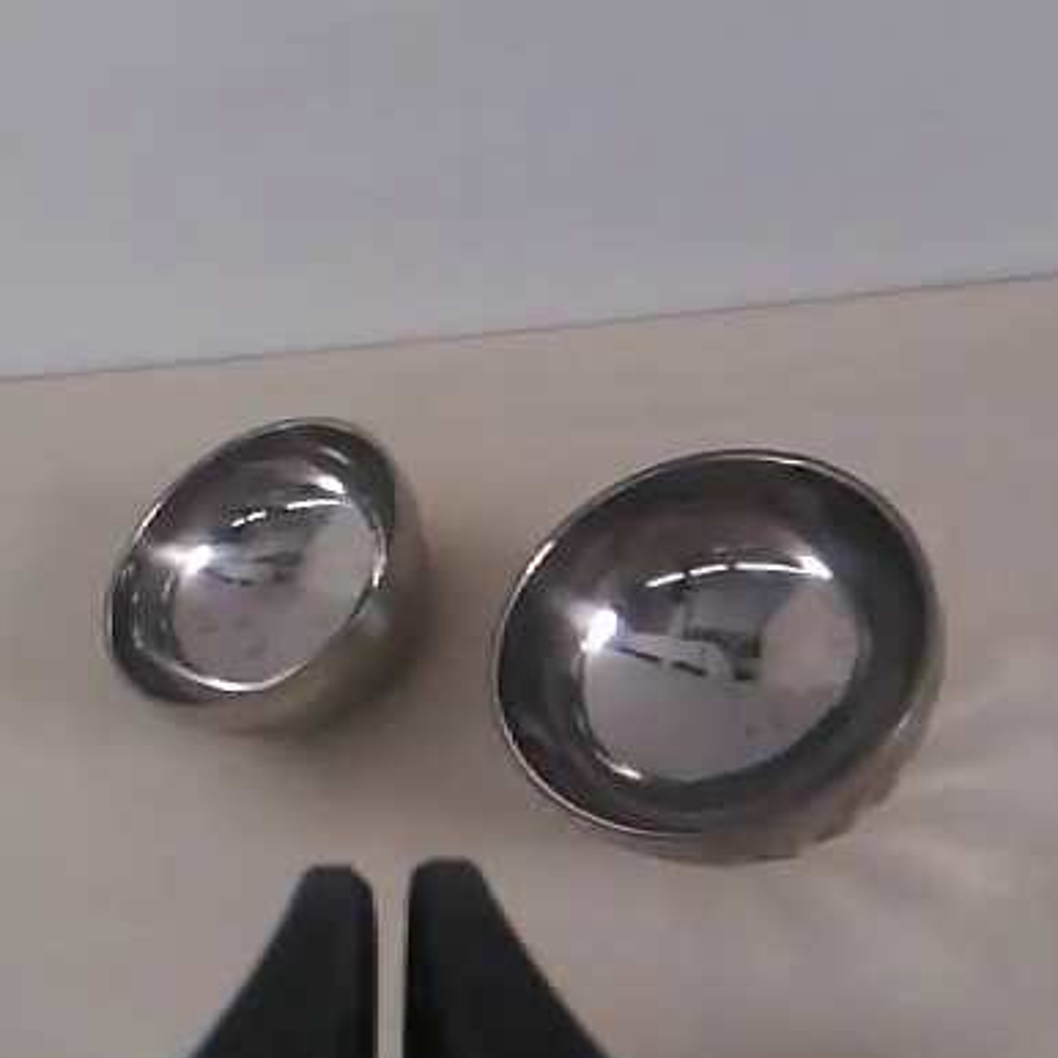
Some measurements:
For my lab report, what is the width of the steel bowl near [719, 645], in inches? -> 5.5 inches
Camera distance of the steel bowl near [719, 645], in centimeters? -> 45.2 centimeters
